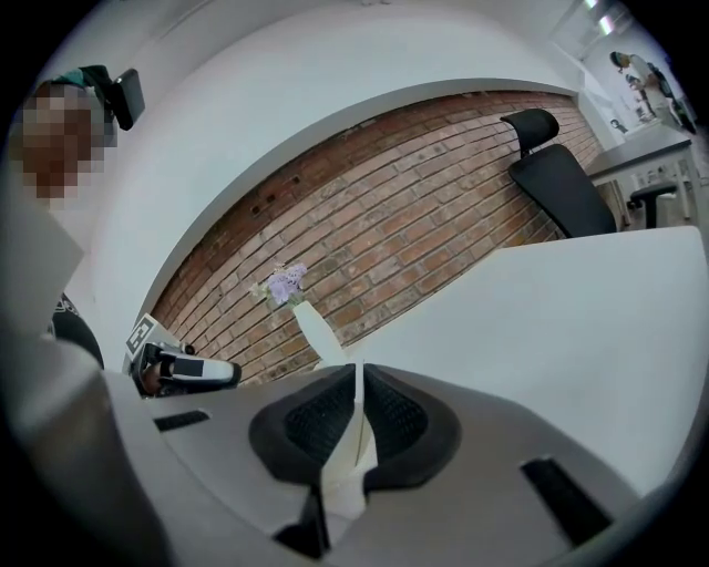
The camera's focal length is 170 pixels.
In camera coordinates, the vase seen at (322,333) has a depth of 18.1 inches.
distance from the vase seen at (322,333) to point (464,347) is roughly 13.9 inches
The z-distance from the camera to point (365,215) is 21.9 inches.
Measured from the camera, point (464,347) is 10.2 inches away.
The actual distance between point (352,296) and point (365,215) is close to 11.2 inches.
The estimated distance from point (260,272) to point (278,212) is 9.6 inches.
The range from the camera to point (278,212) is 22.6 inches.
In the real scene, point (310,248) and point (382,253) are separated by 10.0 inches, point to point.
